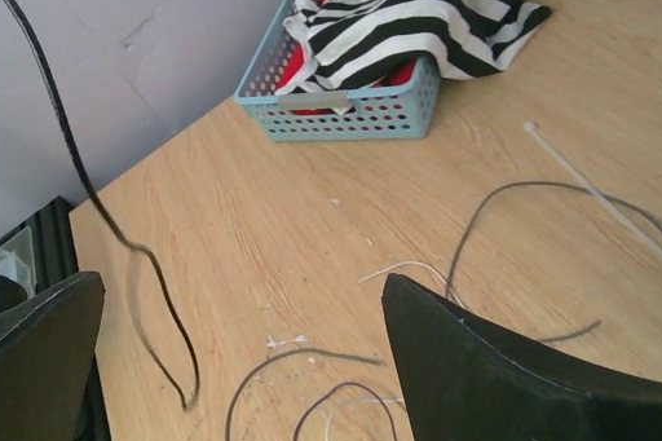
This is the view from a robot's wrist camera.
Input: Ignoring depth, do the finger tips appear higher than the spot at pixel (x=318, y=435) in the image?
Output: Yes.
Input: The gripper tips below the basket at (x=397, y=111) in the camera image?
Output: Yes.
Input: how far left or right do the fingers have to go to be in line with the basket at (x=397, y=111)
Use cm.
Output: 14.3 cm to the right.
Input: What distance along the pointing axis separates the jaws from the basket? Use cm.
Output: Approximately 32.4 cm.
